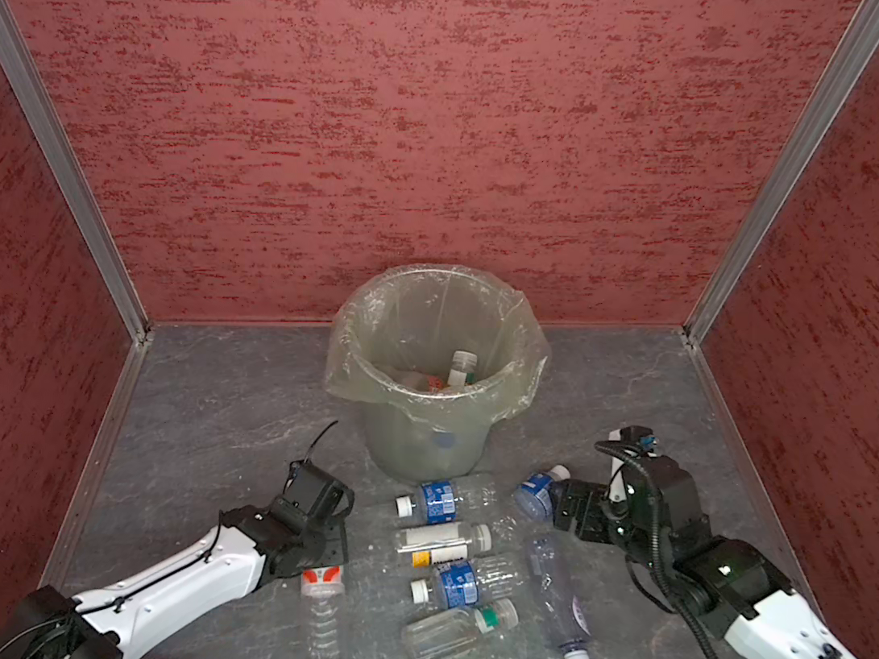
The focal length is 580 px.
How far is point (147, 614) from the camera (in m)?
0.479
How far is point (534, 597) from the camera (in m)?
0.881
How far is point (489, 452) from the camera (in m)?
1.042
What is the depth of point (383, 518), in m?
0.965
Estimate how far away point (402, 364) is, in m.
1.044
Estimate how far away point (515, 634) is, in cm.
85.0
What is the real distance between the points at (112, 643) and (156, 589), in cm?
6.5
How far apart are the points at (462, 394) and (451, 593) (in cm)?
28.9
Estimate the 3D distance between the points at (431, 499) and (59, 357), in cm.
67.0
